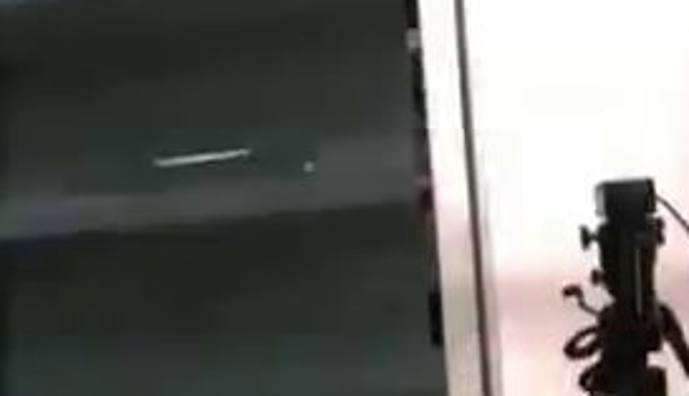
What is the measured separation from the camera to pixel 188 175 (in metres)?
1.583

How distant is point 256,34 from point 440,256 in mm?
754

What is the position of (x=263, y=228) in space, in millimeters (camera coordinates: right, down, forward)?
(-140, 56, 1510)

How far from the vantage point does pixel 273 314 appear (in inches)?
58.81

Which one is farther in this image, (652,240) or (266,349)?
(266,349)

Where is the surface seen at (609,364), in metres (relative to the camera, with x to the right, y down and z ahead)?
(0.360, 0.226, 1.099)

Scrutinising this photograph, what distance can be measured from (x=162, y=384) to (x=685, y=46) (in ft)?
3.779

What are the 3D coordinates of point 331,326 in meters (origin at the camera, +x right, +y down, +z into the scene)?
(-0.019, 0.226, 1.466)

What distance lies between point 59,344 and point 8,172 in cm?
35.0

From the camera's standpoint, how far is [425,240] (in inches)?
37.87

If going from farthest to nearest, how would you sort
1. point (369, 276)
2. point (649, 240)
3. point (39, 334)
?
point (39, 334) → point (369, 276) → point (649, 240)

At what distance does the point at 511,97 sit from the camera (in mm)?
1570

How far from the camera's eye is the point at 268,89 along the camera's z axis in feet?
5.110

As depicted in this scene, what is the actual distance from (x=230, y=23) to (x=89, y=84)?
34.7 cm

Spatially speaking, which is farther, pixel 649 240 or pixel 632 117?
pixel 632 117

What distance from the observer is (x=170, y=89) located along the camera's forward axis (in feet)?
5.265

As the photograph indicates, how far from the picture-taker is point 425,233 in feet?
3.158

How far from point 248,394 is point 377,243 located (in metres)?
0.358

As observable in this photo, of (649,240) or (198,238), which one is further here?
(198,238)

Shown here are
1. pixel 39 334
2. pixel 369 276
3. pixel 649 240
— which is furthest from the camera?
pixel 39 334

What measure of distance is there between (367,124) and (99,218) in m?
0.524

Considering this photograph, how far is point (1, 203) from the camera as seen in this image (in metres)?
1.673

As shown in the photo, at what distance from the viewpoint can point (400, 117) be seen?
1.496m
